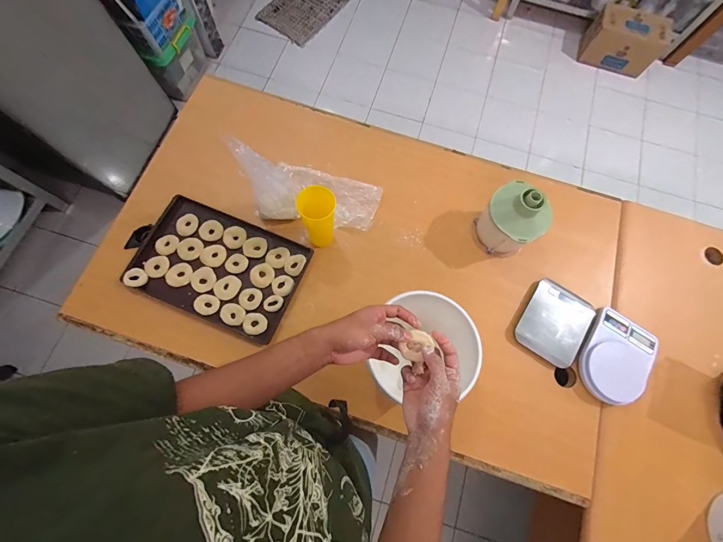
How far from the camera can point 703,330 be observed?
0.768 meters

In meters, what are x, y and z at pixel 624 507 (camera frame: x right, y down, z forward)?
(0.515, 0.465, 0.639)

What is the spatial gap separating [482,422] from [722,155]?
2178 millimetres

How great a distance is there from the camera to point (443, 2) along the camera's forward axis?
74.74 inches

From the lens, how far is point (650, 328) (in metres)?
0.769

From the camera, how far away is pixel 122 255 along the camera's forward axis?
2.512ft

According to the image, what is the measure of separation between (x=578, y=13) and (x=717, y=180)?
118.5cm

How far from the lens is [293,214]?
770 millimetres

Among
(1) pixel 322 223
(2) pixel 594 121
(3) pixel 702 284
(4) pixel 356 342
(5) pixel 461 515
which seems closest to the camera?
(4) pixel 356 342

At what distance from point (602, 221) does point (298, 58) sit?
1724 mm

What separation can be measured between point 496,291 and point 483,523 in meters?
0.998

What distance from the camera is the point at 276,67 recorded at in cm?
179.4

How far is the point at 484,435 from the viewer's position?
738 millimetres

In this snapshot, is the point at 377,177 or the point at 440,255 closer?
the point at 440,255

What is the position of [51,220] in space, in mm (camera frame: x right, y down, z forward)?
(-1476, -243, 1552)

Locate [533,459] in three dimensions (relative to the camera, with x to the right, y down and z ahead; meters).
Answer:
(0.365, 0.399, 0.690)

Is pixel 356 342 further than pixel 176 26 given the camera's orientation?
No

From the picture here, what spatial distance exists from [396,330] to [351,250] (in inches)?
15.01

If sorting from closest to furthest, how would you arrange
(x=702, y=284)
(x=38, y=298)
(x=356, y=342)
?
1. (x=356, y=342)
2. (x=702, y=284)
3. (x=38, y=298)

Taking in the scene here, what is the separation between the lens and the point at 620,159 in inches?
66.93

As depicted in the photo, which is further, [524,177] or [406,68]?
[406,68]

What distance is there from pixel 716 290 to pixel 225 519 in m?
1.122

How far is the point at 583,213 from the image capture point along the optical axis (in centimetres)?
83.2
